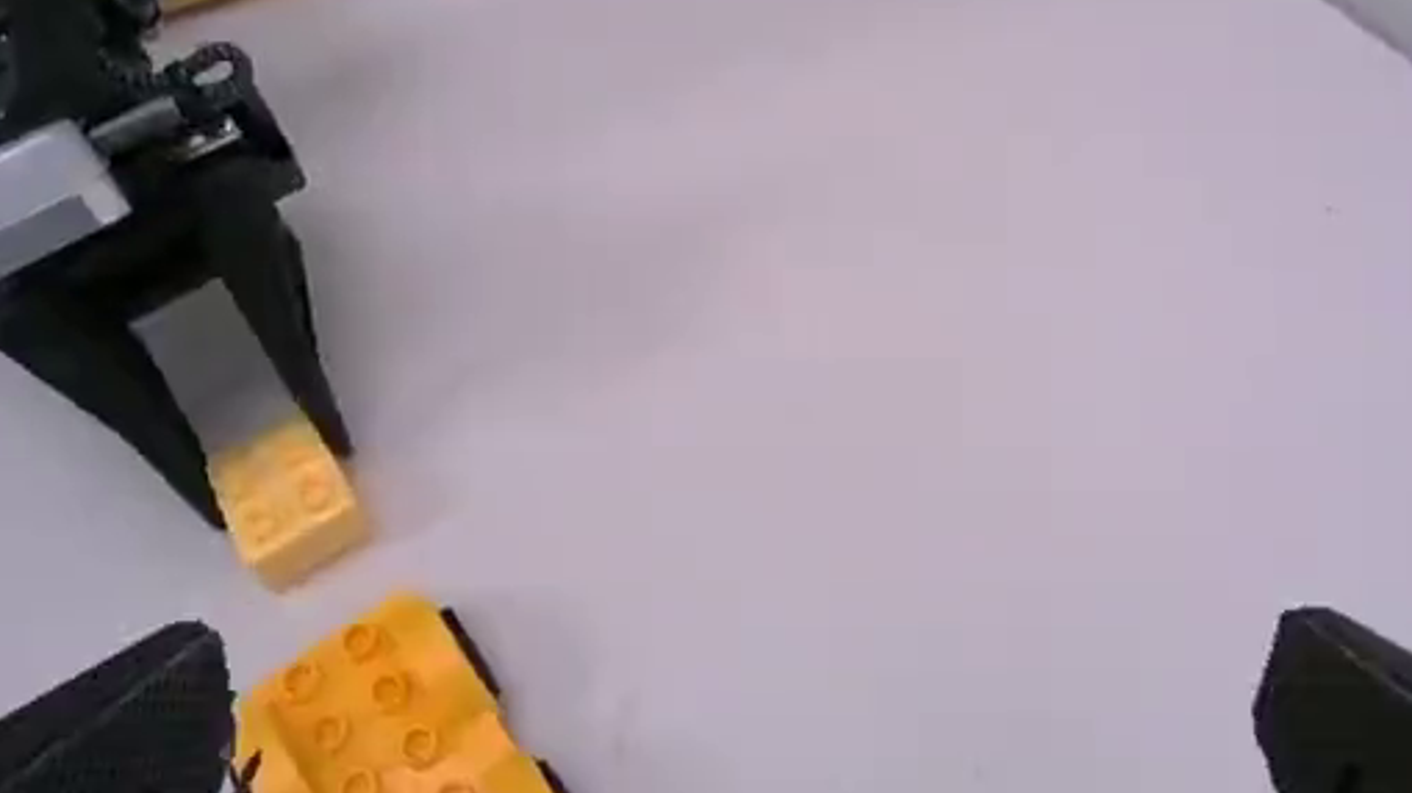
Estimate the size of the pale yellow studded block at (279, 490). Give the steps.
True span: about 4.0 cm
Edges: (255, 441), (318, 568)
Span in pixels = sqrt((318 - 255)^2 + (568 - 441)^2) = 142 px
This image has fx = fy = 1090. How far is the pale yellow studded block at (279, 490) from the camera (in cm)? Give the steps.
Distance from the camera = focal length * true span / span in pixels = 1090 * 4.0 / 142 = 30.7 cm
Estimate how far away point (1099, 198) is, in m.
0.387
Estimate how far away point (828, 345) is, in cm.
35.1
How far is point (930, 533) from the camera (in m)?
0.311
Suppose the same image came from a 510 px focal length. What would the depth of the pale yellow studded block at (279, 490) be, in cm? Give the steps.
Distance from the camera = focal length * true span / span in pixels = 510 * 4.0 / 142 = 14.4 cm
